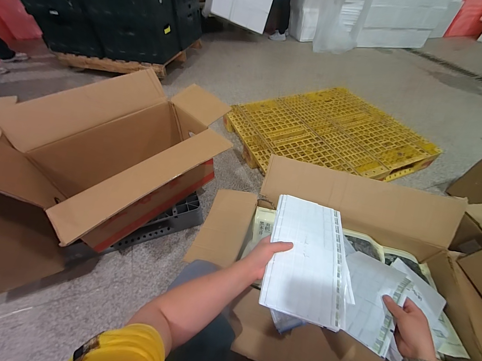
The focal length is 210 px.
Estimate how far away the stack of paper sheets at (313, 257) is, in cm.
46.9
